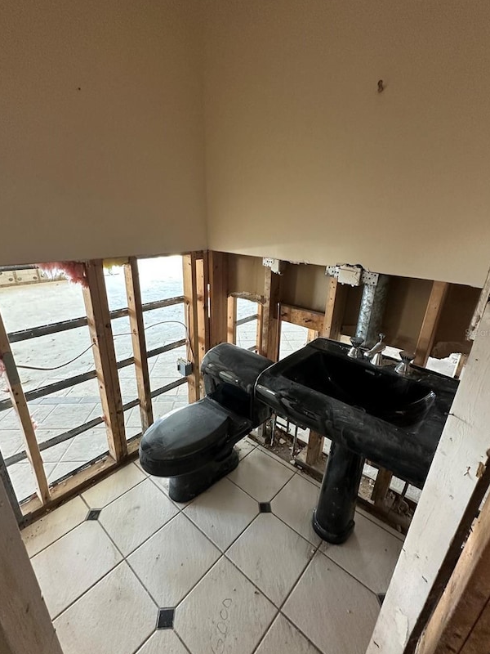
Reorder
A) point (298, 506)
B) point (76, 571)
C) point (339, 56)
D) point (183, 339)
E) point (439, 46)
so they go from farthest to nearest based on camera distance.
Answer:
point (183, 339)
point (298, 506)
point (76, 571)
point (339, 56)
point (439, 46)

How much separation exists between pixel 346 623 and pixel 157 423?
131cm

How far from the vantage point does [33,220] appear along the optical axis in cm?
126

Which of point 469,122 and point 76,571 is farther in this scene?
point 76,571

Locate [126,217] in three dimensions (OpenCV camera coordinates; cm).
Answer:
(-62, -57, 153)

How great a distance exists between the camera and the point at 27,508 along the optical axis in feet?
5.50

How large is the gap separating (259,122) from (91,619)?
2.48m

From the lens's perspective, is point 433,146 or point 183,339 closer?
point 433,146

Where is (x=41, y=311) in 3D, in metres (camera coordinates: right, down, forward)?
(-3.22, -0.24, 4.61)

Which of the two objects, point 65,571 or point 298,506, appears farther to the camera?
point 298,506

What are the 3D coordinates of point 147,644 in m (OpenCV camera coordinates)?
(-0.41, 1.35, 1.20)

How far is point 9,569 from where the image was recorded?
0.55 m

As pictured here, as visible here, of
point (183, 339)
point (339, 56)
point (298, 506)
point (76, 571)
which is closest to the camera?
point (339, 56)

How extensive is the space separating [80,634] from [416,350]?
6.53ft

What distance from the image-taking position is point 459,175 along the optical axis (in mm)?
1062

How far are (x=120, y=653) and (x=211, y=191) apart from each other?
2.29 metres

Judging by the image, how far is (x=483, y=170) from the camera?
3.34 ft

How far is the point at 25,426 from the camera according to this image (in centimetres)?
155

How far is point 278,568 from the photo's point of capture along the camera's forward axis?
1.48 m

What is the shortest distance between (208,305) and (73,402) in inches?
77.8

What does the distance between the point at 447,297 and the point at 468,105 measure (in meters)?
0.73

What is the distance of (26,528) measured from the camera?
64.6 inches

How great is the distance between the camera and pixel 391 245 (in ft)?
4.20
